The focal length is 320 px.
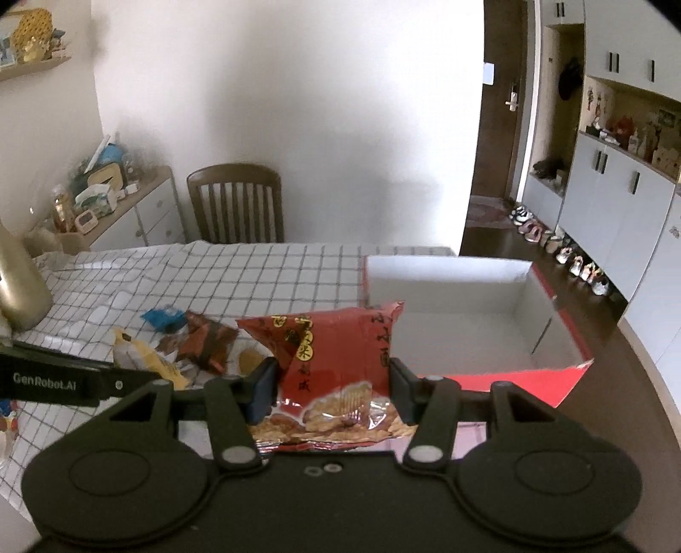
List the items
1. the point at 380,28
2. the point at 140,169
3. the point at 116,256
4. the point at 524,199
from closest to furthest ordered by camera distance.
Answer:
1. the point at 116,256
2. the point at 380,28
3. the point at 140,169
4. the point at 524,199

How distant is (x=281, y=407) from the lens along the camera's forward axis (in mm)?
124

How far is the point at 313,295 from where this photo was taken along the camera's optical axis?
0.547 metres

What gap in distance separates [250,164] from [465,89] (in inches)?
34.47

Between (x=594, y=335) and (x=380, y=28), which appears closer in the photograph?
(x=380, y=28)

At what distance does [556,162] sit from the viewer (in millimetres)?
2196

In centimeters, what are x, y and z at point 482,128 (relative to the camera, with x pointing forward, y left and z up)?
(235.7, -133.0, 145.5)

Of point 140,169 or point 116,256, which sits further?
point 140,169

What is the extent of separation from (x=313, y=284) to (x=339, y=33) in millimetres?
937

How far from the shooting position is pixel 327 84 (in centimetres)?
97.1

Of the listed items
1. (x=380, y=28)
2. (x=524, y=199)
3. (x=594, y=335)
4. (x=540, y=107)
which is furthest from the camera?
(x=524, y=199)

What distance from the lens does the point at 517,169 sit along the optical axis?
8.104ft

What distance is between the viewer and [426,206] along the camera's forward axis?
1.262 m

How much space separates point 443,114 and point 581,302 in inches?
59.94

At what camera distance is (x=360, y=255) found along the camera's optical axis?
646mm

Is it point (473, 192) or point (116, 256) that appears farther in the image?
point (473, 192)

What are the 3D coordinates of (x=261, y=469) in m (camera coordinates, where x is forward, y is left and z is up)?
(0.053, 0.014, -0.034)

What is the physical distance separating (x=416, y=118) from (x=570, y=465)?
4.042 ft

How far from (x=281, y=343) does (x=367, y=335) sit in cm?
3.8

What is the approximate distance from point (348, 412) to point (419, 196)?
124.6cm

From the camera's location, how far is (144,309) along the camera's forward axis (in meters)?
0.524

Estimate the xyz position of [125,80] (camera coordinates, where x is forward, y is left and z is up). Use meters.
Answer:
(0.895, 0.879, 0.886)

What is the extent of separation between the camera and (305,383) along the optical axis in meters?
0.127
